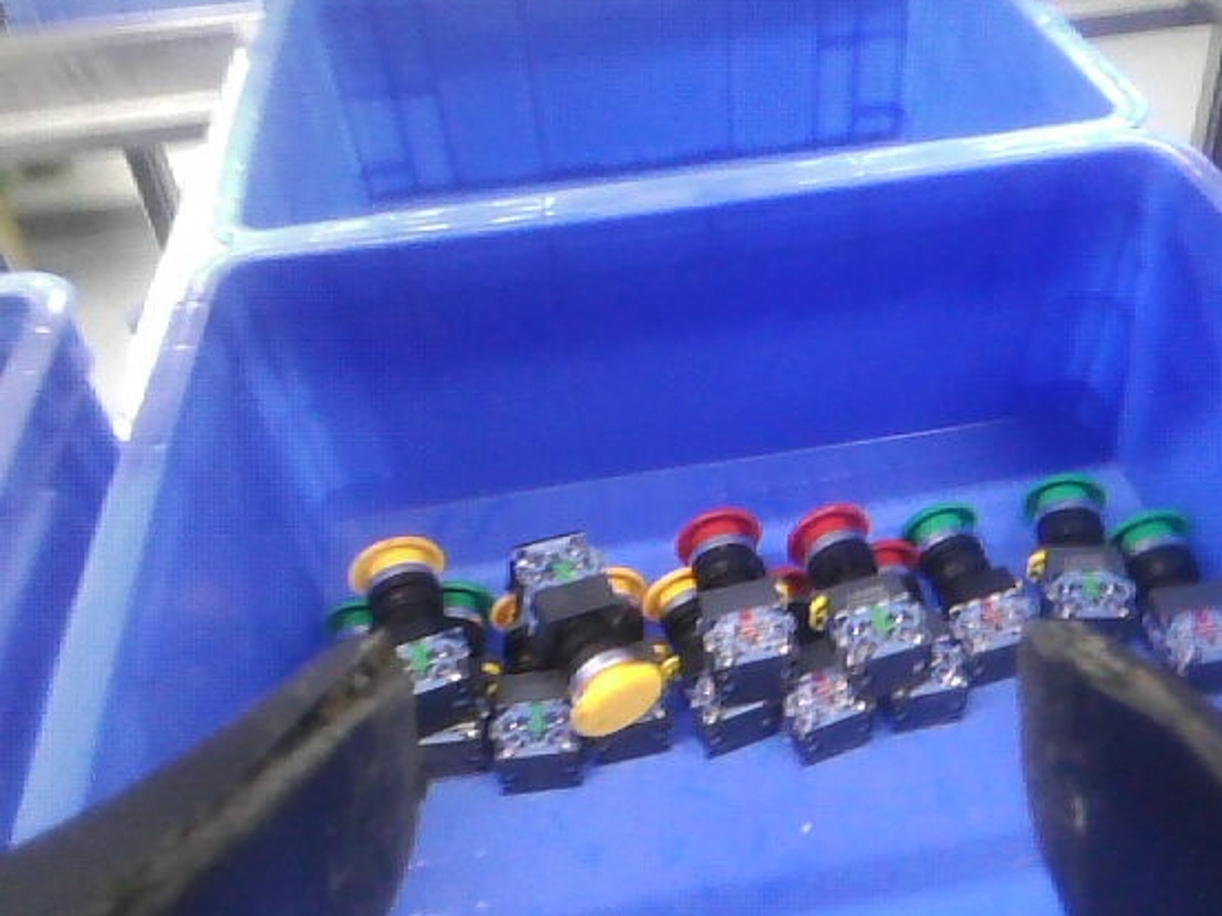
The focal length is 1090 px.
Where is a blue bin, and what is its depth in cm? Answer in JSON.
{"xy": [406, 89], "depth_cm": 73.2}
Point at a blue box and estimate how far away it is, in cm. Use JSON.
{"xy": [56, 438], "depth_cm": 40.5}
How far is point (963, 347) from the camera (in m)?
0.541
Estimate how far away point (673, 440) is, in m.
0.549
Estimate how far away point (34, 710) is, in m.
0.346
